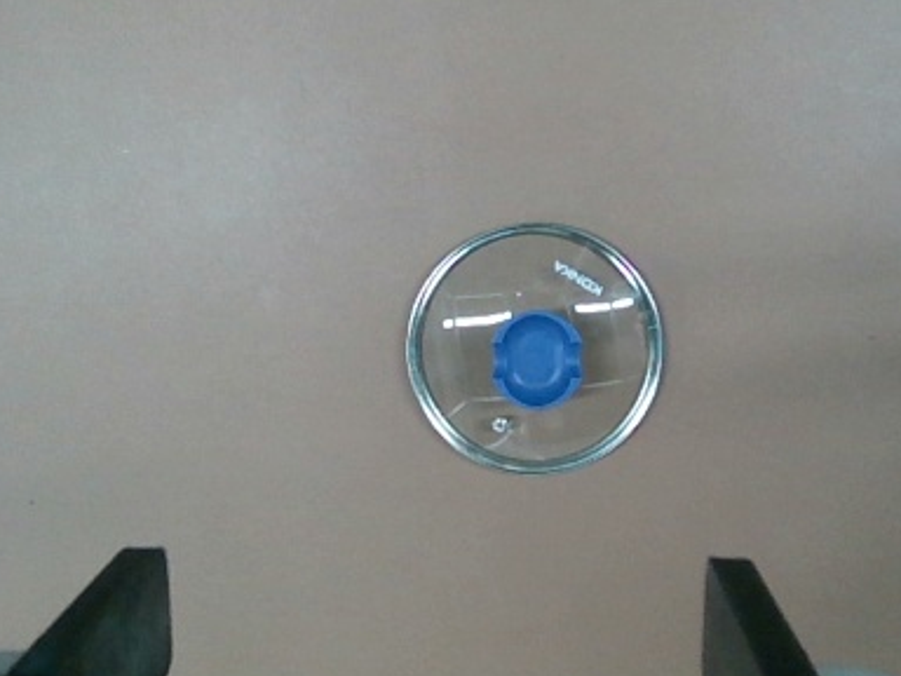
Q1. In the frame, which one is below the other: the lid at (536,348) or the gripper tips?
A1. The gripper tips.

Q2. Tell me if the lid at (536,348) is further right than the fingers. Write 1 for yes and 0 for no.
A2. 1

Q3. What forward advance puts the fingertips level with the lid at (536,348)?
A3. 40.9 cm.

